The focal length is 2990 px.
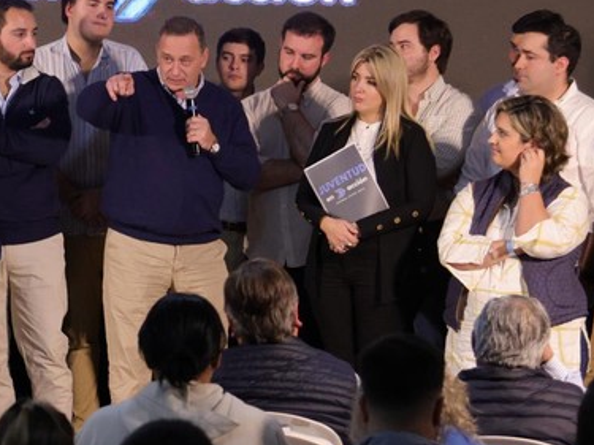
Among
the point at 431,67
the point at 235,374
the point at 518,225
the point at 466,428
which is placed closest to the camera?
the point at 466,428

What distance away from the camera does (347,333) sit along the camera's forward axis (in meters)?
11.6

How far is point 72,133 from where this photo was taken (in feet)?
40.9

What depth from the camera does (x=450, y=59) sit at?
44.5 ft

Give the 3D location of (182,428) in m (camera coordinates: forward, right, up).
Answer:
(4.90, -0.19, -0.34)

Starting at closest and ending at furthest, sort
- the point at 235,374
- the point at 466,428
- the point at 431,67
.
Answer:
the point at 466,428
the point at 235,374
the point at 431,67

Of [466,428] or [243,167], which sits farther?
[243,167]

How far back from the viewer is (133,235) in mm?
11786

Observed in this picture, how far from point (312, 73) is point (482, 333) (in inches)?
178

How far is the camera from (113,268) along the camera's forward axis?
11878mm

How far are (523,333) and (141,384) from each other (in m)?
4.31

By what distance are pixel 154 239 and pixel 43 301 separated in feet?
1.69

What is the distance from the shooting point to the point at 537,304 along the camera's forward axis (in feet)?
26.9

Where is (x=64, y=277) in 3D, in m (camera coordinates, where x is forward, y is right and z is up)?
(12.01, -0.94, -0.22)

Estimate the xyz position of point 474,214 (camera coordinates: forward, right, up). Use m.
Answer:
(10.78, 0.64, 0.03)

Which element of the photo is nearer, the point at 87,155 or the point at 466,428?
the point at 466,428

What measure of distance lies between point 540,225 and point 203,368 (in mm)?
3341

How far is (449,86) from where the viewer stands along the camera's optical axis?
1256cm

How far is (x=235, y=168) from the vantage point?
38.2 ft

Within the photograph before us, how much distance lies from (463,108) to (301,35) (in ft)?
2.42

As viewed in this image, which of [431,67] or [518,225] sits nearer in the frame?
[518,225]

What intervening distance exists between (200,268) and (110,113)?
76cm

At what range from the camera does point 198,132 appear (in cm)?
1120
